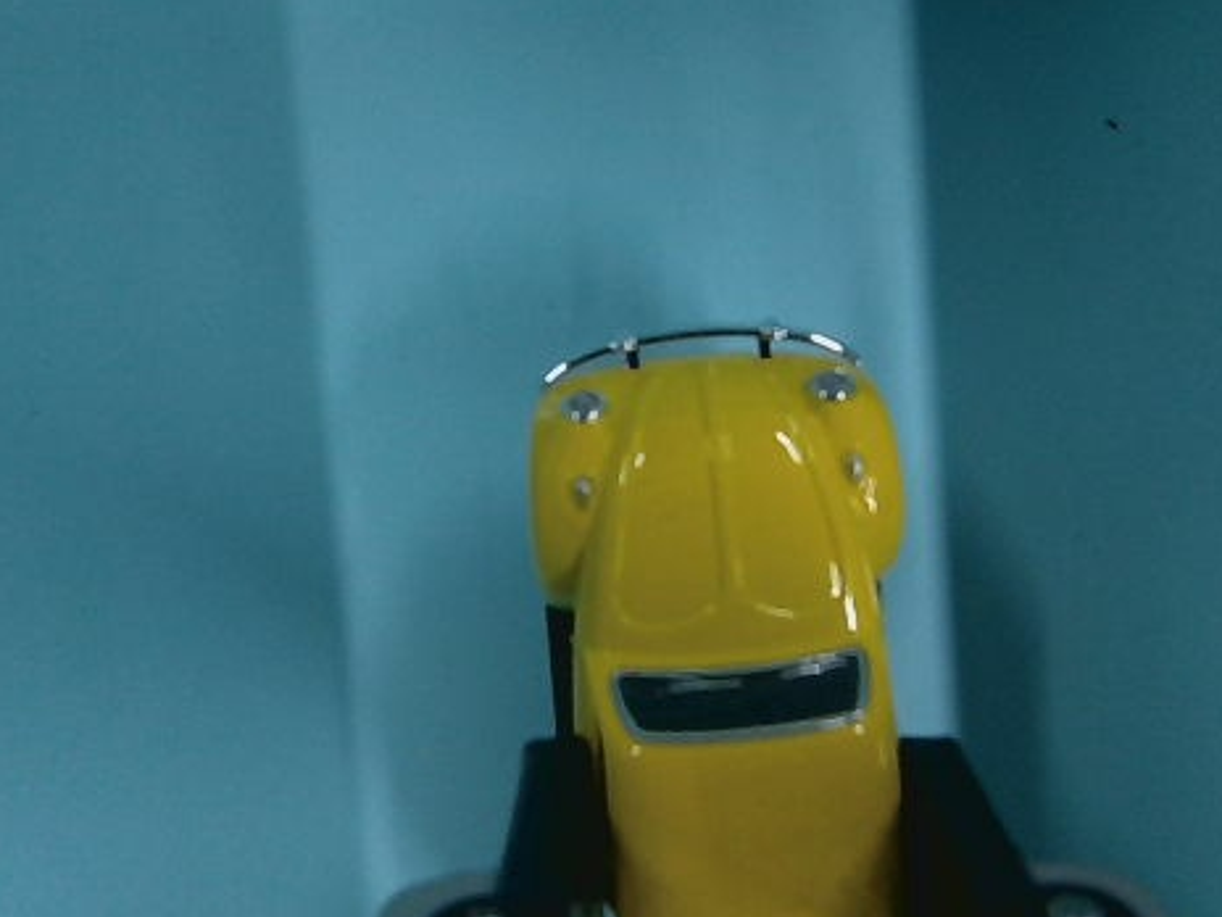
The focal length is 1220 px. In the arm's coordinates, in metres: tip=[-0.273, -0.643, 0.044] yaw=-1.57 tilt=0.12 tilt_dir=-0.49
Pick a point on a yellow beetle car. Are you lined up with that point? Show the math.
Yellow beetle car: at (717, 486)
Spot straight below the gripper: (743, 818)
Offset right in the image ≈ -0.003 m
Offset up in the image ≈ 0.044 m
Image right, in the arm's axes = (cos(yaw), sin(yaw)) = (cos(-1.57), sin(-1.57)) = (0.001, -1.000)
Image up, in the arm's axes = (-sin(yaw), cos(yaw)) = (1.000, 0.001)
Move = offset right × image right + offset up × image up = -0.003 × (0.001, -1.000) + 0.044 × (1.000, 0.001) = (0.044, 0.003) m
Goal = tip + move = (-0.273, -0.643) + (0.044, 0.003) = (-0.229, -0.640) m
Distance to move = √(0.044² + 0.003²) = 0.044 m
Lined up (within 0.02 m)? 0.044 ≥ 0.02, so no
